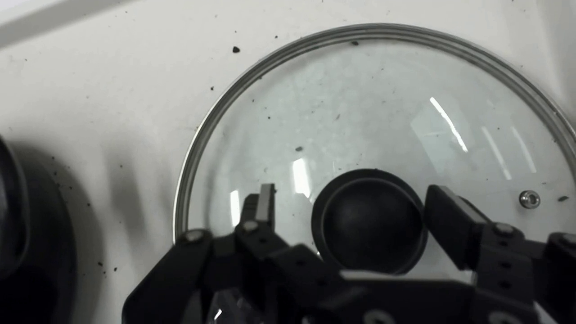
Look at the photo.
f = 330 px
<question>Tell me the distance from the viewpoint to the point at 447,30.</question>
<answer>8.5 inches</answer>
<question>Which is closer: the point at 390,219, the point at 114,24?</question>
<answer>the point at 390,219</answer>
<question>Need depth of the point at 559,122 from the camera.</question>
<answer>7.5 inches</answer>
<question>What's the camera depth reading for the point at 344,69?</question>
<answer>9.2 inches</answer>
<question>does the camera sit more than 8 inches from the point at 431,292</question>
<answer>no</answer>
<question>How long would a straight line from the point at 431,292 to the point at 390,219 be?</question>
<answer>2.9 inches</answer>
